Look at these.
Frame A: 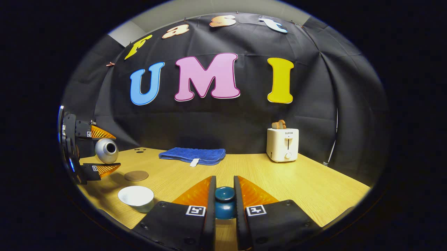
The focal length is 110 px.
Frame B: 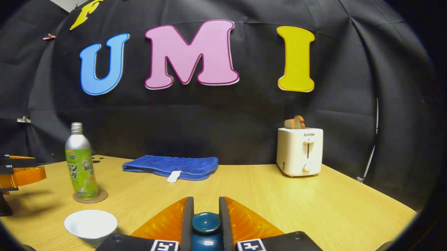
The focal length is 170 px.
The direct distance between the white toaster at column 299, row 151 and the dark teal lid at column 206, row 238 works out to 0.436 m.
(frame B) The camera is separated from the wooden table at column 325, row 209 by 0.242 m.
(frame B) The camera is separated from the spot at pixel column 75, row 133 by 0.246 m.
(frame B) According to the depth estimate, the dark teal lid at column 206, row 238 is 0.082 m from the camera.
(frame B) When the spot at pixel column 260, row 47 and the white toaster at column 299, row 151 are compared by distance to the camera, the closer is the white toaster at column 299, row 151.
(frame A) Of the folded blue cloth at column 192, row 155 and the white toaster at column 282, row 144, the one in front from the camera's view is the white toaster.
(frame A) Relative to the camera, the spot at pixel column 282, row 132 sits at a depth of 0.428 m.
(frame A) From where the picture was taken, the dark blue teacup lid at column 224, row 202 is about 0.087 m away.
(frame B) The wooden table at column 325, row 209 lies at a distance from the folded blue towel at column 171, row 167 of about 0.520 m.
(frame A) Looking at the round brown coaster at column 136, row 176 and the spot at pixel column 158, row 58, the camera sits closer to the round brown coaster at column 136, row 176.
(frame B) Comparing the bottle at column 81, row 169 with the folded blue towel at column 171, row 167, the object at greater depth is the folded blue towel.
